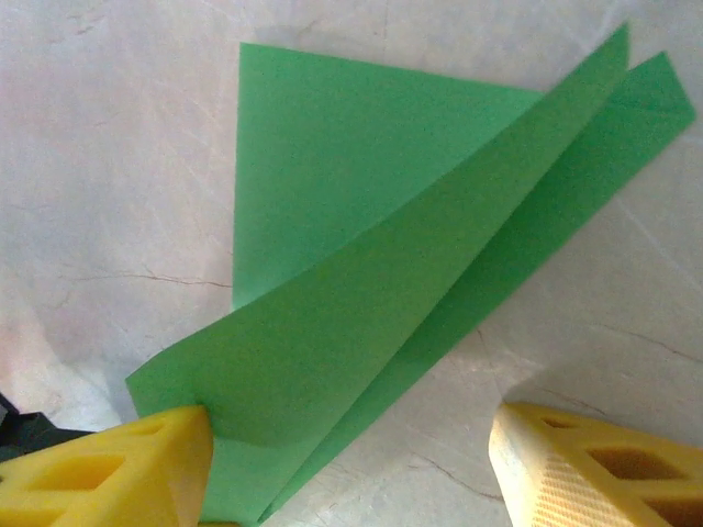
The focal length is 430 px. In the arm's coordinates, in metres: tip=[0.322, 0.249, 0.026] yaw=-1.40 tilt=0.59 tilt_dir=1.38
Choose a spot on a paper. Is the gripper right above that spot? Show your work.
Paper: at (381, 175)
Going straight down, the gripper lands at: (378, 402)
Error right in the image ≈ 0.001 m
Error up in the image ≈ 0.053 m
Image right, in the arm's axes = (cos(yaw), sin(yaw)) = (cos(-1.40), sin(-1.40)) = (0.170, -0.985)
Image up, in the arm's axes = (-sin(yaw), cos(yaw)) = (0.985, 0.170)
Move = error right * image right + error up * image up = 0.001 * (0.170, -0.985) + 0.053 * (0.985, 0.170) = (0.052, 0.008) m
Target = tip + move = (0.322, 0.249) + (0.052, 0.008) = (0.374, 0.257) m
Distance to move = sqrt(0.052^2 + 0.008^2) = 0.053 m
Lined up (within 0.02 m)? 0.053 >= 0.02, so no
